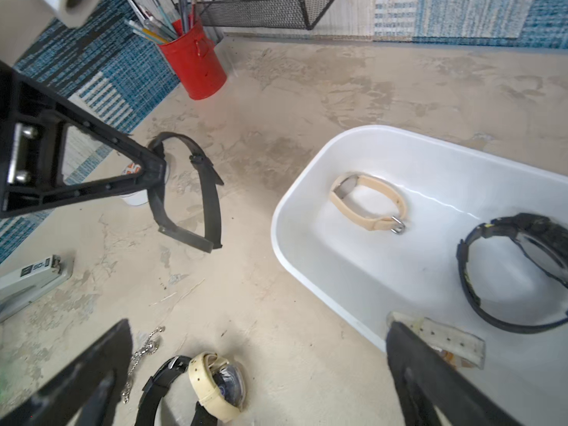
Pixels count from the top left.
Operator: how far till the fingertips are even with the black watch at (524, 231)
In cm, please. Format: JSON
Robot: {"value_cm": 10}
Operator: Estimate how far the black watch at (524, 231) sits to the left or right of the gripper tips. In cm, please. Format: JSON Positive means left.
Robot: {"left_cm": -20}
